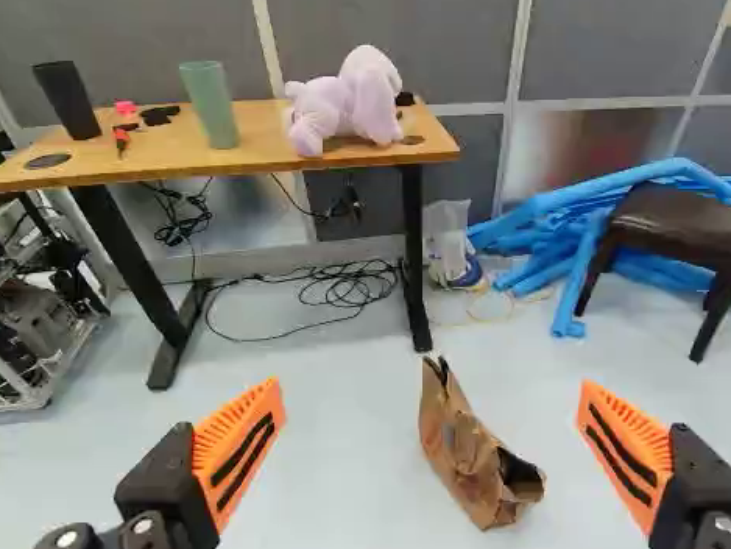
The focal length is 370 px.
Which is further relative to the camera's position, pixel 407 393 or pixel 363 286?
pixel 363 286

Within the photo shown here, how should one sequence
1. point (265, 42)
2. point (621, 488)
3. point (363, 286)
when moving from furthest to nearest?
point (363, 286), point (265, 42), point (621, 488)

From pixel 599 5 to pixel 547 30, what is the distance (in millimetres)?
207

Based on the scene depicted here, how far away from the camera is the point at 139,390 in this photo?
1.336 meters

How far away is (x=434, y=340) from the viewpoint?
1365 mm

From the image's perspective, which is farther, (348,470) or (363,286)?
(363,286)

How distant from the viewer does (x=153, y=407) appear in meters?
1.267

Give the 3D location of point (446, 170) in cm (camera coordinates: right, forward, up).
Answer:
(35.3, 162.3, 44.4)

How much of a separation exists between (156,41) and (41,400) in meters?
1.196

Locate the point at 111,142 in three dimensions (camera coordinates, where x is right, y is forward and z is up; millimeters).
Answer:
(-621, 1081, 321)

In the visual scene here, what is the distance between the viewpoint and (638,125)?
1.561 metres

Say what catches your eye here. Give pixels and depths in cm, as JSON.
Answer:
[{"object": "brown paper bag", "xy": [476, 454], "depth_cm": 76.3}, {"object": "wood-topped table", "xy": [253, 152], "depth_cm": 96.9}]

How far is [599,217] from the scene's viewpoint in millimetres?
1468

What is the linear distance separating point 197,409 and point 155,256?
0.800 metres

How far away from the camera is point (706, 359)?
3.718ft

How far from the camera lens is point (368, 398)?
1191mm

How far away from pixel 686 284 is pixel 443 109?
4.171 ft

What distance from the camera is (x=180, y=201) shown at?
159.8 centimetres
